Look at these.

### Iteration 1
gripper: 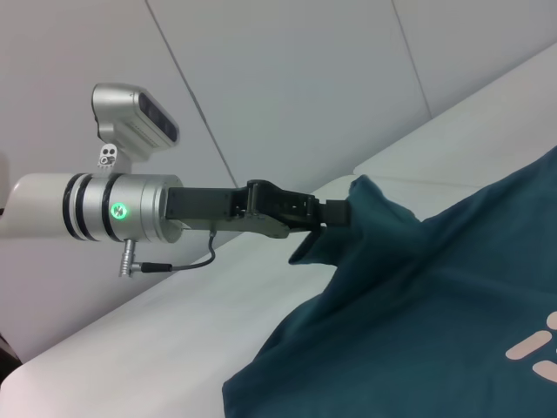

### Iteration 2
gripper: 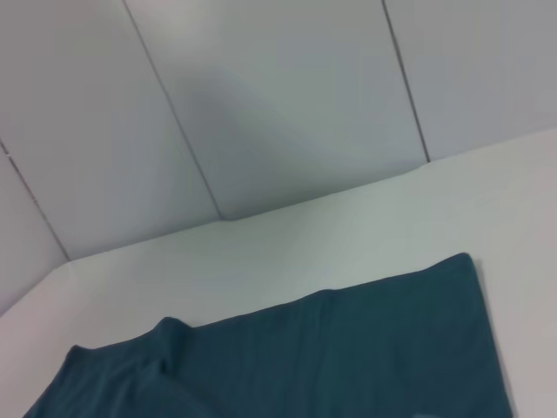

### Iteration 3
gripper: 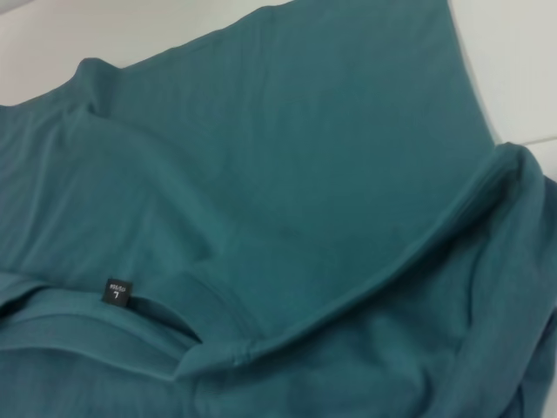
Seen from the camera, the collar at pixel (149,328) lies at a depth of 31.0 cm.
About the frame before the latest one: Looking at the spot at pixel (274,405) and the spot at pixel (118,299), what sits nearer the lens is the spot at pixel (274,405).
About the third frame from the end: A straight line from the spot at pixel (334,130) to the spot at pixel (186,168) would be 26.4 cm long.
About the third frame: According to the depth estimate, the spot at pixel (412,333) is 24.2 cm from the camera.
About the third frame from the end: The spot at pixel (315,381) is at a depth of 41.7 cm.
